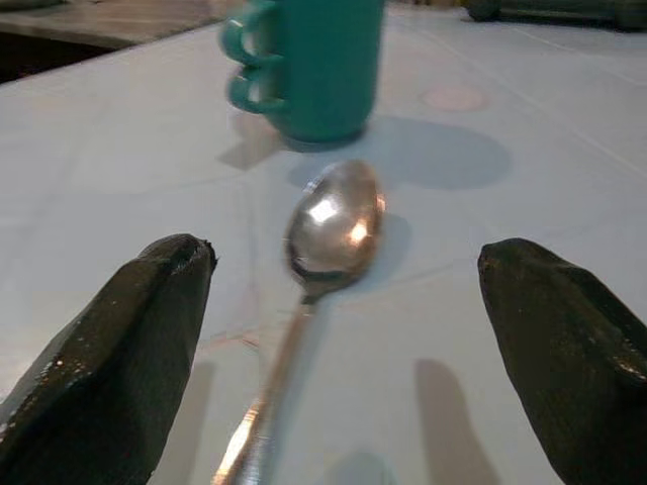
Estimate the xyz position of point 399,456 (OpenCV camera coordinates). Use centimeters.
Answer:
(2.1, 5.9, 11.0)

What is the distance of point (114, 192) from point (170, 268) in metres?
0.170

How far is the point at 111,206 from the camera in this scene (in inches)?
8.29

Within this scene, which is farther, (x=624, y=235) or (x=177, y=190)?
(x=177, y=190)

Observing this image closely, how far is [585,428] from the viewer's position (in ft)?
0.210

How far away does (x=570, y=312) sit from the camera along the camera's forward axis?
0.068 m

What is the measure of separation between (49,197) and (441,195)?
0.206 meters

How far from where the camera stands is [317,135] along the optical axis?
0.251 meters

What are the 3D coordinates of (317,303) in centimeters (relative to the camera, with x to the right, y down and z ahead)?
(-0.1, 2.5, 15.1)

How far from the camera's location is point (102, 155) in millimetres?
256

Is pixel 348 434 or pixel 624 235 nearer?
pixel 348 434

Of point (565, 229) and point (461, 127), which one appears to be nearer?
point (565, 229)

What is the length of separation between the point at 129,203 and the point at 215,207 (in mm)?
46

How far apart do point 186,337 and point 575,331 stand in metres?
0.071

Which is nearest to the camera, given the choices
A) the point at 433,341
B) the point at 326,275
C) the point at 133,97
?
the point at 433,341

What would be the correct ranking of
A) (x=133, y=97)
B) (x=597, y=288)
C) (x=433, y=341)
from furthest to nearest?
(x=133, y=97) → (x=433, y=341) → (x=597, y=288)

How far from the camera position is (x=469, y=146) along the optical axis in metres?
0.243

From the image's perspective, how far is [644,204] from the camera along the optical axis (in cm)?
19.1

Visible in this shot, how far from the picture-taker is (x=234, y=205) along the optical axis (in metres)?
0.206

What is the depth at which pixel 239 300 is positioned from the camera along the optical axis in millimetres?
155

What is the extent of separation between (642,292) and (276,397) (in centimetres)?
13.6

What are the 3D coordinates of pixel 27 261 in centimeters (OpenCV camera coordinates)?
(-12.9, 1.1, 18.0)
